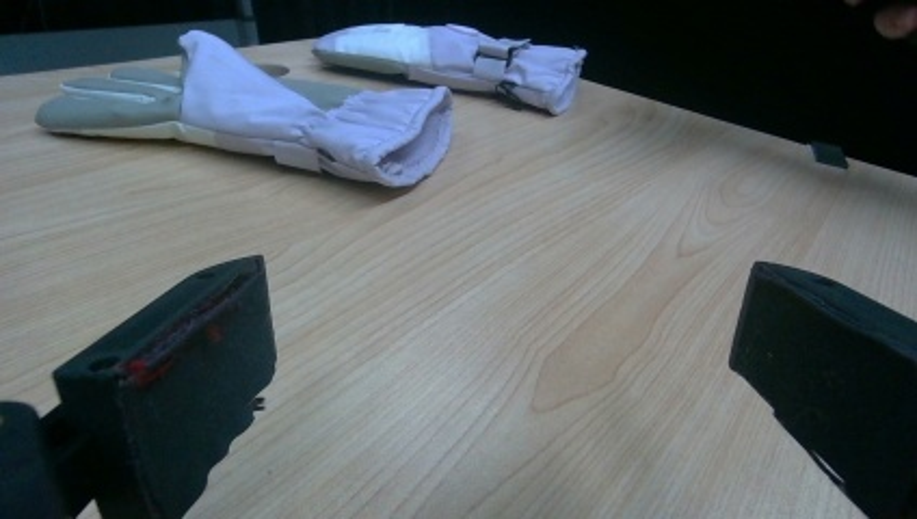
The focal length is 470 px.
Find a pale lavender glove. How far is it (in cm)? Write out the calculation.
Location: (450, 57)
Endpoints: (329, 34), (575, 83)
Size in pixels = sqrt((575 - 329)**2 + (83 - 34)**2) = 251 px
Physical size ~ 22.9 cm
Distance from the camera = focal length * physical size / size in pixels = 470 * 22.9 / 251 = 42.9 cm
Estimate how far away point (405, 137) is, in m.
0.249
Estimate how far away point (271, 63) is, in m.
0.448
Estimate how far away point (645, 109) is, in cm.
42.5
